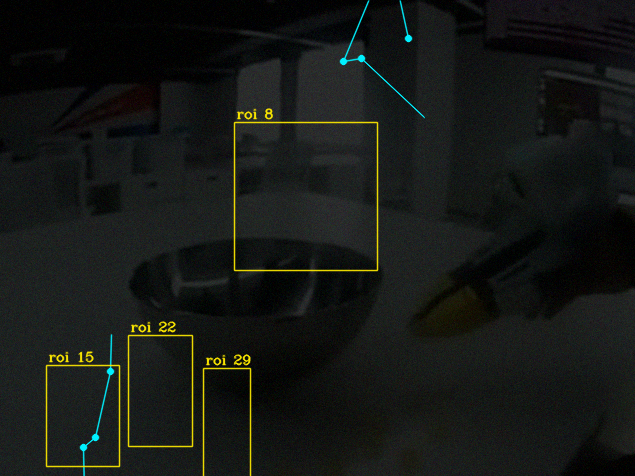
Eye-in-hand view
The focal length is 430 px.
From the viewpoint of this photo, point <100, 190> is 2.25 m away.
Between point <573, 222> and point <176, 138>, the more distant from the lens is point <176, 138>.
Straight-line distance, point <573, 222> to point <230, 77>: 7.01 m.
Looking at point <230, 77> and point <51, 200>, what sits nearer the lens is point <51, 200>.
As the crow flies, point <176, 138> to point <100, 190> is 0.56 m.
